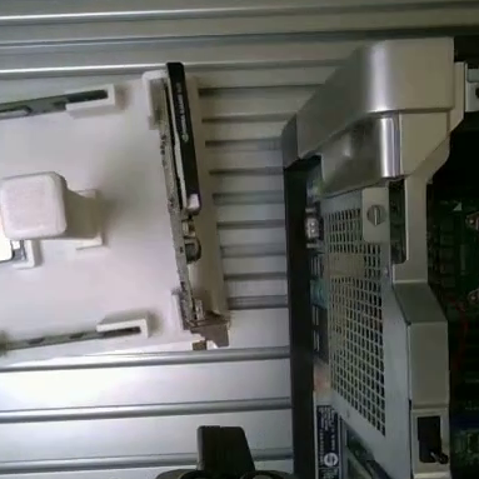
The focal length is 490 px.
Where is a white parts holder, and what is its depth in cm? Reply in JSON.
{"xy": [83, 171], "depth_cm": 36.0}
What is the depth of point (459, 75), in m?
0.204
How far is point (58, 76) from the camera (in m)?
0.369
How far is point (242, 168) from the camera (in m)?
0.372
